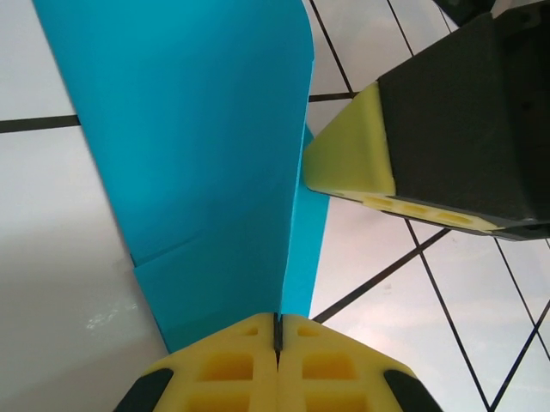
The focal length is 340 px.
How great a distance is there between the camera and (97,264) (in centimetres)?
10.3

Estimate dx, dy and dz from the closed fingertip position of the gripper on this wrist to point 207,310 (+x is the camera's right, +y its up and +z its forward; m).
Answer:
(-0.022, 0.002, 0.013)

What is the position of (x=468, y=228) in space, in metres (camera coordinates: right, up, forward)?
(0.068, -0.007, 0.117)

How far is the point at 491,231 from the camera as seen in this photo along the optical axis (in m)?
0.112

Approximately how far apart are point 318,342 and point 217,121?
0.267ft

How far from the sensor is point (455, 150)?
9.1 cm

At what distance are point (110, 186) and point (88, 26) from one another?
0.199 ft

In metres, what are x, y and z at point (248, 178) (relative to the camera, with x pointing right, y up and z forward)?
(-0.008, 0.010, 0.115)

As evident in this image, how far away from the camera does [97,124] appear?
0.114 meters

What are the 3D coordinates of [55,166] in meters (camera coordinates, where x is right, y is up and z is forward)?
(-0.067, 0.013, 0.104)

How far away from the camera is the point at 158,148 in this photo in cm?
12.0

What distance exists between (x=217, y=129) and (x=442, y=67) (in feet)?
0.238

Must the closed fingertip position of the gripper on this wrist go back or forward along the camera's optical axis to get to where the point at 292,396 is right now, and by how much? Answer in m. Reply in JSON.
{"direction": "back", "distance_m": 0.037}

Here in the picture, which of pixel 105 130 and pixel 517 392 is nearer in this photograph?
pixel 105 130

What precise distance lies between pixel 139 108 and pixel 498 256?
0.264 metres

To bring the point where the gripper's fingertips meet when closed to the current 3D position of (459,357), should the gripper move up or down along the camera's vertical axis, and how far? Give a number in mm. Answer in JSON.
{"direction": "down", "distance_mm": 51}

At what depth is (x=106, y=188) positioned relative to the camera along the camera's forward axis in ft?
0.362

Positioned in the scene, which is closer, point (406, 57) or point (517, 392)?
point (517, 392)

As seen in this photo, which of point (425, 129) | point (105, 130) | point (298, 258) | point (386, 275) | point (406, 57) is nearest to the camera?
point (425, 129)

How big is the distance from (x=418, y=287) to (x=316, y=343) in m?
0.135

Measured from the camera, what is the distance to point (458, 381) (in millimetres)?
184

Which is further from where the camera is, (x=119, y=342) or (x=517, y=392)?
(x=517, y=392)

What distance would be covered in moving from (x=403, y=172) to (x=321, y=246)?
0.226ft

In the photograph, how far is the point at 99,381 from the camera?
9.5 cm

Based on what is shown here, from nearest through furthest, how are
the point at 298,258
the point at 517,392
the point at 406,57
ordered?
the point at 298,258, the point at 517,392, the point at 406,57

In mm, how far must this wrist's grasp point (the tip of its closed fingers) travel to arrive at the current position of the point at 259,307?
14

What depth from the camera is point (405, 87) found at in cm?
9.7
